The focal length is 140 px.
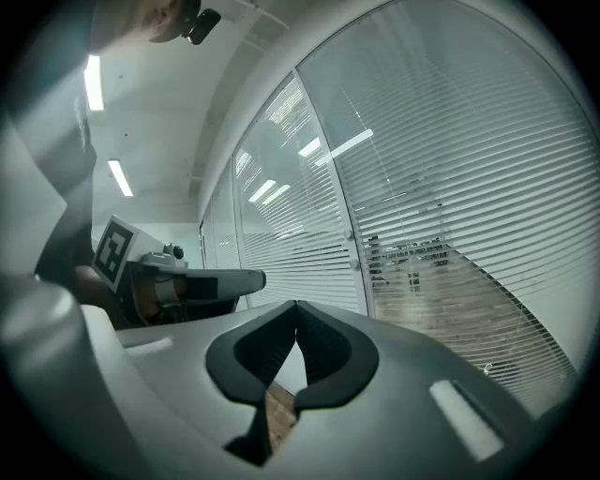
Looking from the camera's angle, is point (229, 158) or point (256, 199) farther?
point (229, 158)

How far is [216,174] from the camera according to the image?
1.801 metres

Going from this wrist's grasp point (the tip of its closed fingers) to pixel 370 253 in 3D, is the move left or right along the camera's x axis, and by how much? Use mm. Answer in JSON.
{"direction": "right", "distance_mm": 230}

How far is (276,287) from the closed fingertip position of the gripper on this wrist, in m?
0.747

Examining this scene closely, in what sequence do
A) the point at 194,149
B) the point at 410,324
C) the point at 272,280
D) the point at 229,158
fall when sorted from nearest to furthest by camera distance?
1. the point at 410,324
2. the point at 272,280
3. the point at 229,158
4. the point at 194,149

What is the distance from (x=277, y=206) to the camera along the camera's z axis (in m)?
0.758

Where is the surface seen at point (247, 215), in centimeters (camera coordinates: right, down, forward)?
(-40.1, -17.3, 103.4)

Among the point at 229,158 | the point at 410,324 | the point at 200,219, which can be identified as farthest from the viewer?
the point at 200,219

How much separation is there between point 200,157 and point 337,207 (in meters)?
3.273

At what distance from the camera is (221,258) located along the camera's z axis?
1668 millimetres

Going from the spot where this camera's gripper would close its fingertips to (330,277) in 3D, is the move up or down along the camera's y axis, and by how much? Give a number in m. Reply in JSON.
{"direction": "down", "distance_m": 0.100}

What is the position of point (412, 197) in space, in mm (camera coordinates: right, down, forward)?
(315, -114, 329)

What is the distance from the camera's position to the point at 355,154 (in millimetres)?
438

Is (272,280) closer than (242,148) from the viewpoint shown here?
Yes

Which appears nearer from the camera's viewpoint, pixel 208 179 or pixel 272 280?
pixel 272 280

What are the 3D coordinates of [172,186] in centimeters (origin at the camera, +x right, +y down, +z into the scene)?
(-335.9, -135.3, 282.7)

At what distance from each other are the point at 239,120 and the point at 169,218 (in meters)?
3.605

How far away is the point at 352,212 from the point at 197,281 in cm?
46.0

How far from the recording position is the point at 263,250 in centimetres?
87.8

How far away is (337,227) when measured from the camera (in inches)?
19.81

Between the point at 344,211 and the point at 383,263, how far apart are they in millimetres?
213

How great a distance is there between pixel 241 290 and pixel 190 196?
4804 millimetres

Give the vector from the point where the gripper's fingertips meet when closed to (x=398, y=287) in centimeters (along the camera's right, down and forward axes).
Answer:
(30.1, 9.6, 25.6)

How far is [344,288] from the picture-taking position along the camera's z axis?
1.605 ft

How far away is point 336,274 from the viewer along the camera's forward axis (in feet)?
1.688

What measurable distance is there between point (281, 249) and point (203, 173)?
3.355m

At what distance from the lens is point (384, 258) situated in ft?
1.292
